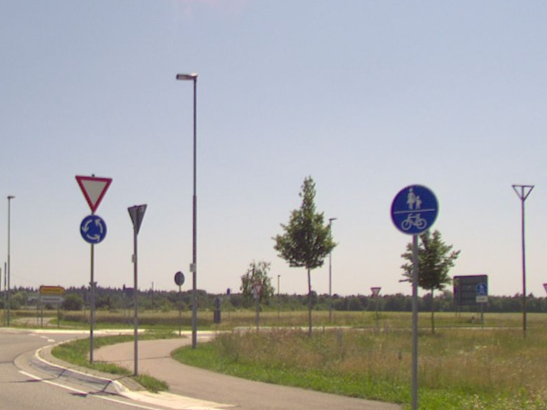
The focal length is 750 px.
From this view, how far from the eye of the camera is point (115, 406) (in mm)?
10407

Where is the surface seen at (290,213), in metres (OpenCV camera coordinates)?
(0.47, 0.29, 25.25)

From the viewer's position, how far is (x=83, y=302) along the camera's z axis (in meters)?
56.1

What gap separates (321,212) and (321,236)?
941 mm

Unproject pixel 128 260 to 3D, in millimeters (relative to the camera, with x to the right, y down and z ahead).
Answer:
(-2541, 948, 13127)

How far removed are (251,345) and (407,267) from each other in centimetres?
1677

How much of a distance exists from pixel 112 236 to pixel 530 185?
52.7 ft

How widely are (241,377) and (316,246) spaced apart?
10127 mm

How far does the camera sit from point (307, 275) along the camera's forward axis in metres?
25.6

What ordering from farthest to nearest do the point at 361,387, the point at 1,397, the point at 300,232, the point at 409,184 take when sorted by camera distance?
the point at 300,232 > the point at 361,387 > the point at 1,397 > the point at 409,184

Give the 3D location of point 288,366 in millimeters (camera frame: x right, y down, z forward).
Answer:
(297, 3364, 16440)

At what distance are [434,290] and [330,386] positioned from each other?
19665mm

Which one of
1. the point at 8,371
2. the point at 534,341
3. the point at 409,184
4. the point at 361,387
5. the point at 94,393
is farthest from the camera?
the point at 534,341

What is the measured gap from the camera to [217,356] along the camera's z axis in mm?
19313

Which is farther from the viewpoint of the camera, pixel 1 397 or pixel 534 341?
pixel 534 341

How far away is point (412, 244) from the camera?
33823 millimetres

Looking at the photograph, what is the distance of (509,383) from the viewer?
13.0 metres

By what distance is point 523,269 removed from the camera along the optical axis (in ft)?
86.1

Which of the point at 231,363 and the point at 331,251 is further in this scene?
the point at 331,251

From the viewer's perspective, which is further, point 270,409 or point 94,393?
point 94,393

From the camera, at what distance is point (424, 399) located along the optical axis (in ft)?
39.8

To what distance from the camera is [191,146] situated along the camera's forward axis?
74.8 ft

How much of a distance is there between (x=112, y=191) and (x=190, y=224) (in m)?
7.13
